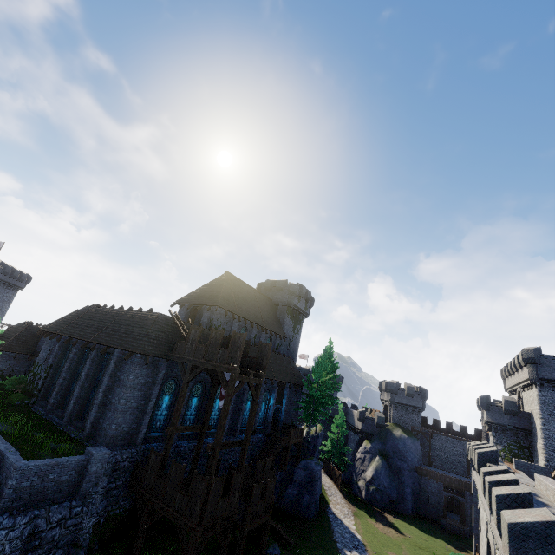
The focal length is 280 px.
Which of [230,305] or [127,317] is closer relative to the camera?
[127,317]

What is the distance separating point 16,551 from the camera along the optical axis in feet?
40.0

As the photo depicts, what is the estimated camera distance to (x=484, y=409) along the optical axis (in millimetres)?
39250

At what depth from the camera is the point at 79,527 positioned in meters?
14.6

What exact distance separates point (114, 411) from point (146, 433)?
292 centimetres

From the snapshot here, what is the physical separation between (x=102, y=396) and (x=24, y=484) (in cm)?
578

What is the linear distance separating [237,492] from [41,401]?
1794cm

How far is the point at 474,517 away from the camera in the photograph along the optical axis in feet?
103

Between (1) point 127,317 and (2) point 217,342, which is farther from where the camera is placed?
(1) point 127,317

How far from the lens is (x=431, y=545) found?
31422 mm

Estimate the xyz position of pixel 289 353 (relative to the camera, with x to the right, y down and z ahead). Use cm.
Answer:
(182, 1177, 4303)

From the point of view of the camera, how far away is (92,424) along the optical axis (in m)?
18.2

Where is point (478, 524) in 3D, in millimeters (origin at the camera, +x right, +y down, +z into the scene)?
(22449, 27589, 31031)

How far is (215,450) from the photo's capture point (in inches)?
616

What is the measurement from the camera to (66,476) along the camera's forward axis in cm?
1477

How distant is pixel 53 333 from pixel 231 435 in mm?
19145

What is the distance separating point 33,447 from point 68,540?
5.19 metres

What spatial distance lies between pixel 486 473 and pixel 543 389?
2516 cm

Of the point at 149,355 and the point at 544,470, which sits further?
the point at 544,470

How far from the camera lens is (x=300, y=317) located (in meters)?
45.8

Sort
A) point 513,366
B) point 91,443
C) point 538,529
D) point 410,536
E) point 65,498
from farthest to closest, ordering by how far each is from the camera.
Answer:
point 513,366, point 410,536, point 91,443, point 65,498, point 538,529

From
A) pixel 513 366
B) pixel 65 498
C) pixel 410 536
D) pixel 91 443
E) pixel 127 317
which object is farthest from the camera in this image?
pixel 513 366

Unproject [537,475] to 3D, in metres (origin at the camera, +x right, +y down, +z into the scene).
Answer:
(21.59, 16.47, 23.06)
